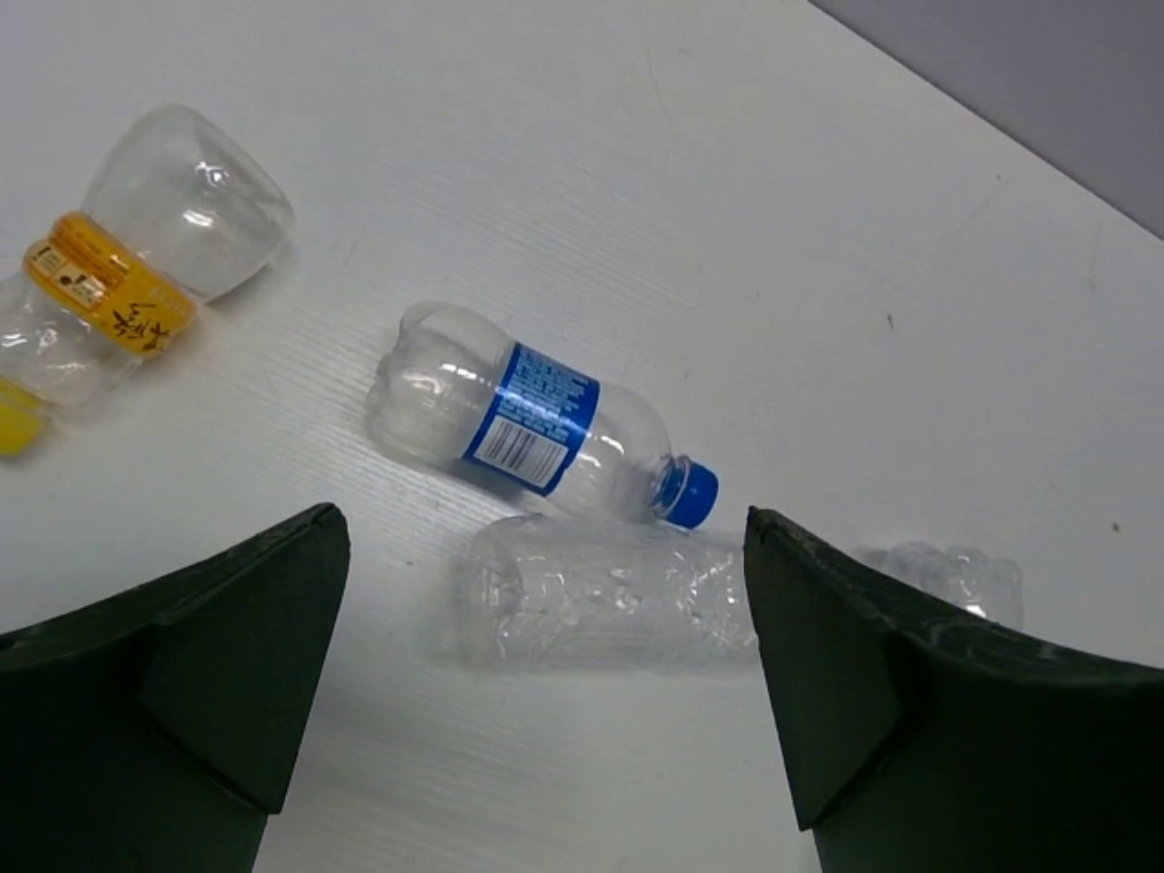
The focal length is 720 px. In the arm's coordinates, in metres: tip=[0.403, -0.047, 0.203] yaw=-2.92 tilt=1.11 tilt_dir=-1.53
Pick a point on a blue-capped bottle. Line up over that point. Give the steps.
Blue-capped bottle: at (466, 391)
Spot straight below the gripper: (422, 556)
Error right in the image ≈ 0.008 m
Error up in the image ≈ 0.063 m
Image right, in the arm's axes = (cos(yaw), sin(yaw)) = (cos(-2.92), sin(-2.92)) = (-0.976, -0.220)
Image up, in the arm's axes = (-sin(yaw), cos(yaw)) = (0.220, -0.976)
Move = error right * image right + error up * image up = 0.008 * (-0.976, -0.220) + 0.063 * (0.220, -0.976) = (0.006, -0.063) m
Goal = tip + move = (0.403, -0.047) + (0.006, -0.063) = (0.409, -0.110) m
Distance to move = sqrt(0.006^2 + (-0.063)^2) = 0.063 m
Lined up before the move (within 0.02 m)? 0.063 >= 0.02, so no
